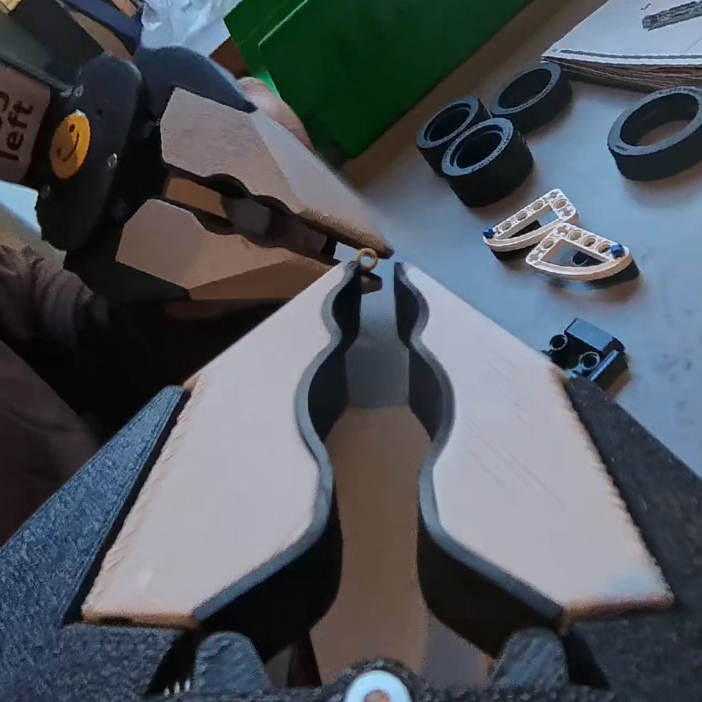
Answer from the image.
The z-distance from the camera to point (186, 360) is 15.2 in.
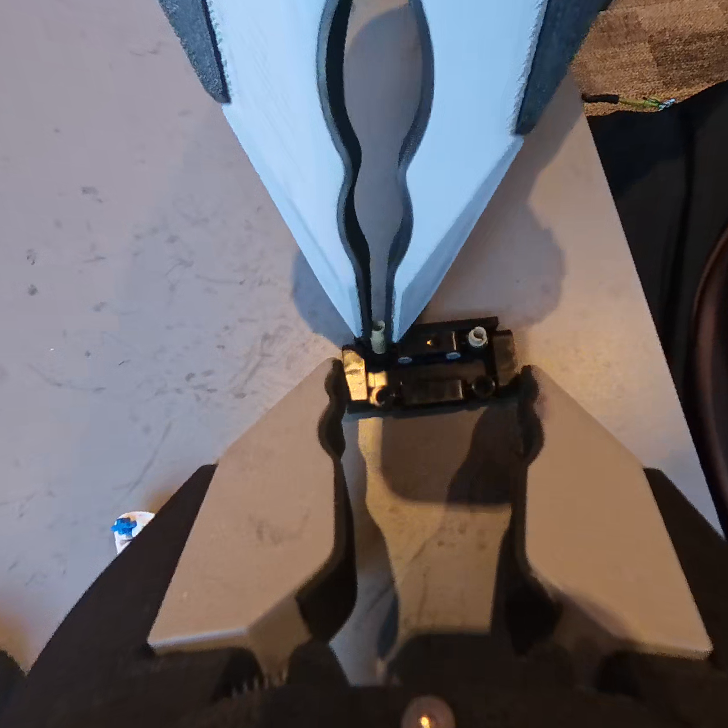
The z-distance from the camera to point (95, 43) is 8.6 in.
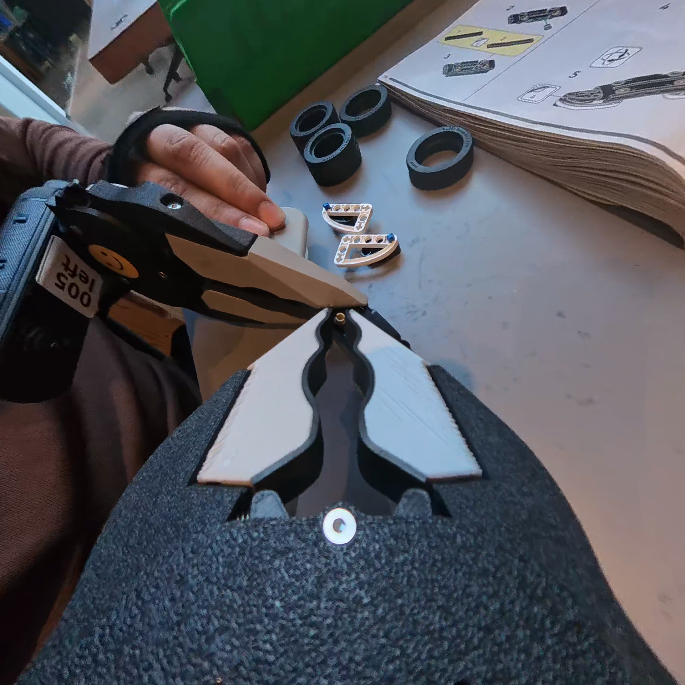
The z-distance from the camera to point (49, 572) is 6.6 in.
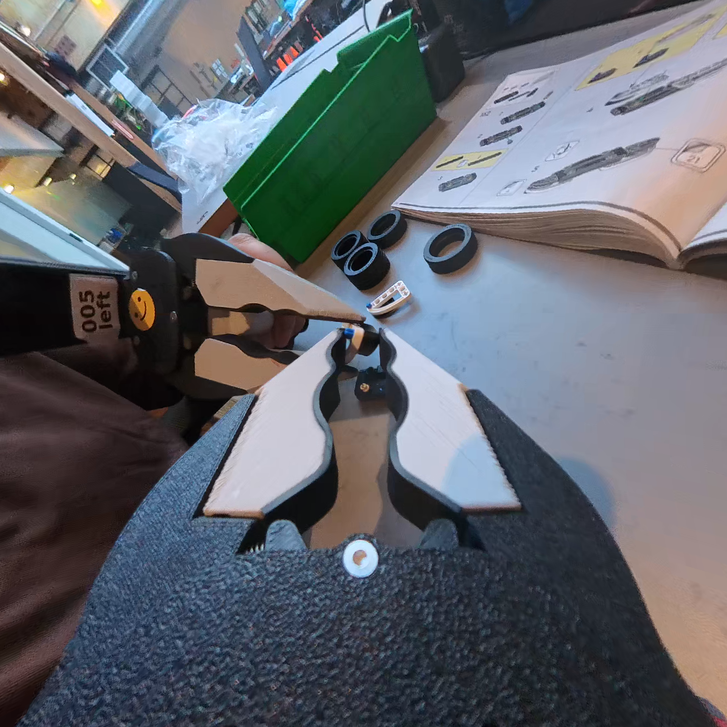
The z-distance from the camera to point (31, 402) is 9.7 in.
